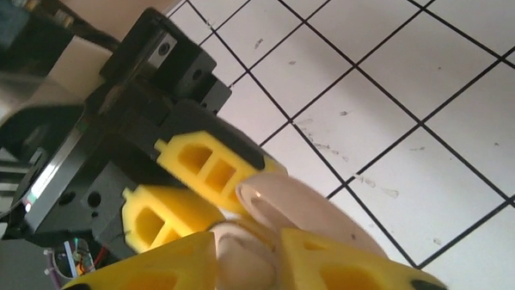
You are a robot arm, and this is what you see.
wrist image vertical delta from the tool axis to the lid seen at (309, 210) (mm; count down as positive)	-10
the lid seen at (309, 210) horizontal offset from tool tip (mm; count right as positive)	17
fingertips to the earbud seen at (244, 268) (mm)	5
